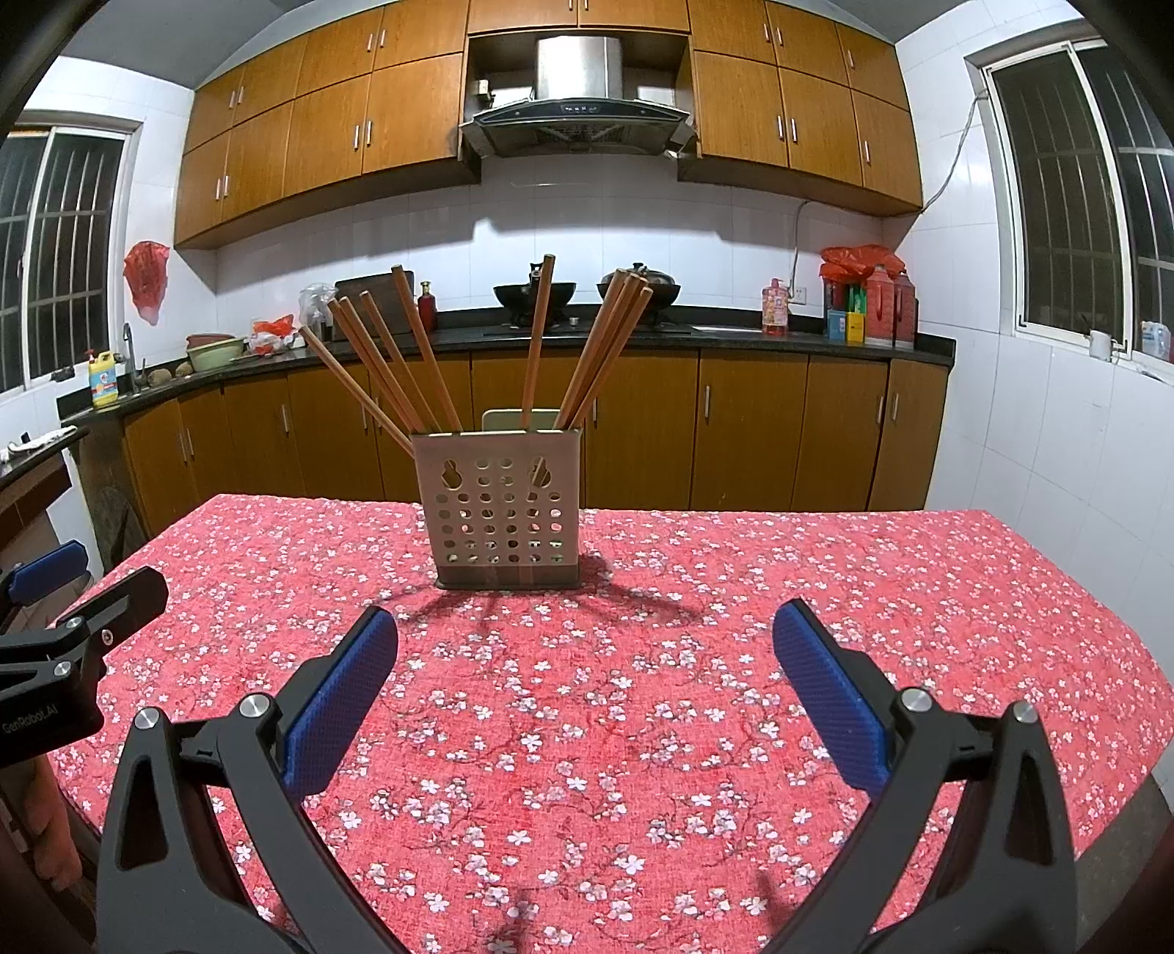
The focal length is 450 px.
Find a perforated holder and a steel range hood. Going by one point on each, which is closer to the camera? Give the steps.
Perforated holder: at (499, 494), depth ≈ 35.1 cm
Steel range hood: at (580, 111), depth ≈ 124.0 cm
Depths: 35.1 < 124.0
Closer: perforated holder
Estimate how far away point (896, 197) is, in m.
1.363
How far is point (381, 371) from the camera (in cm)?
29.2
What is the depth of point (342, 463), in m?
1.549
